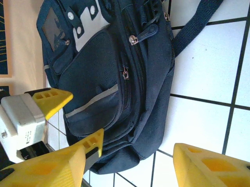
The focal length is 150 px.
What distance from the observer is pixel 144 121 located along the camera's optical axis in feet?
0.71

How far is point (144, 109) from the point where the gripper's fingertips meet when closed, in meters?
0.13

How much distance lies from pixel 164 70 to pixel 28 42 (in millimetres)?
602

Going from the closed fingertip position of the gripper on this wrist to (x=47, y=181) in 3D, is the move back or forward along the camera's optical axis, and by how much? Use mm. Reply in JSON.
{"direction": "back", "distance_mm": 38}

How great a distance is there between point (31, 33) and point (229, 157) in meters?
0.71

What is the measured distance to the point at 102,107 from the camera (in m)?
0.25

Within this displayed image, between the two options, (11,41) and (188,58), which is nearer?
(188,58)

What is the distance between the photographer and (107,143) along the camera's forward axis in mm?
250

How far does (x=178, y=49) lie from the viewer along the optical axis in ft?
0.72

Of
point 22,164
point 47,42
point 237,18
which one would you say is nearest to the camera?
point 22,164

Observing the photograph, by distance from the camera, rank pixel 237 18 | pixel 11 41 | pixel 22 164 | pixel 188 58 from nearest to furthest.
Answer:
pixel 22 164 < pixel 237 18 < pixel 188 58 < pixel 11 41

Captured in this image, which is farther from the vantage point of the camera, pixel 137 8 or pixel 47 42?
pixel 47 42

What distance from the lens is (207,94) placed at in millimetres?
205

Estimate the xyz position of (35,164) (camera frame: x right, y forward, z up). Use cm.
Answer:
(-4.0, 6.9, -3.1)

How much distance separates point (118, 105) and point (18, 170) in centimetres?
16.2

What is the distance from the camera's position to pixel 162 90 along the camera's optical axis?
221mm

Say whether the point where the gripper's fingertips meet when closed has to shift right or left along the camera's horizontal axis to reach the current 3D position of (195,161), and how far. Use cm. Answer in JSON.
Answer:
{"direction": "right", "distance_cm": 2.9}

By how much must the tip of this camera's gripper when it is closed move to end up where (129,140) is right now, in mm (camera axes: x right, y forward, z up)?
(4, 135, -33)

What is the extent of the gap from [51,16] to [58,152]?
380 millimetres

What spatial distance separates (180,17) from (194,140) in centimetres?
17.8

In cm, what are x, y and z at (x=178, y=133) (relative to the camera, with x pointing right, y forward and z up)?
(8.3, 23.9, -6.0)

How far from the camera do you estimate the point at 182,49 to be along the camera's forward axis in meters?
0.22

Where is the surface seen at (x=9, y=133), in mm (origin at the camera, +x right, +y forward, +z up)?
(-108, 143, -36)

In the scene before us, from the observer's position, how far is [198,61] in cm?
20.9

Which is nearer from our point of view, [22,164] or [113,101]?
[22,164]

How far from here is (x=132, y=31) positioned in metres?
0.20

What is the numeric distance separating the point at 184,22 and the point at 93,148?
214mm
